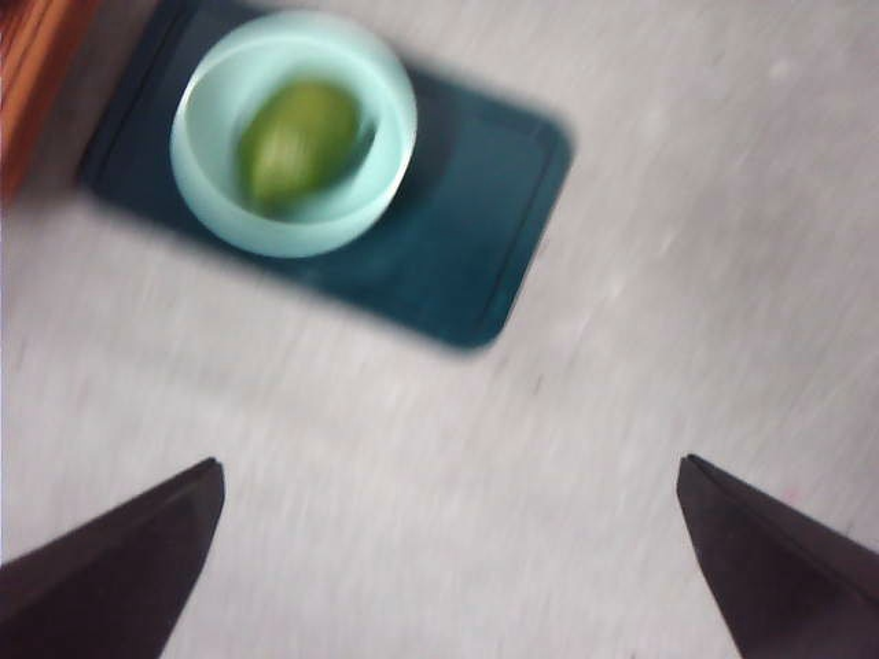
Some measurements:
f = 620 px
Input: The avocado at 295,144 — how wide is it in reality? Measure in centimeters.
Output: Best guess: 5.6 centimeters.
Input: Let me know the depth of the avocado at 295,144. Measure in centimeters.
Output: The depth is 33.0 centimeters.
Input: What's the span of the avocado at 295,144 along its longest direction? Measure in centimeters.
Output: 8.1 centimeters or so.
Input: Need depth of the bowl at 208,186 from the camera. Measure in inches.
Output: That's 12.9 inches.
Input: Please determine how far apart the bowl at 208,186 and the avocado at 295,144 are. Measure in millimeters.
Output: 51 millimeters
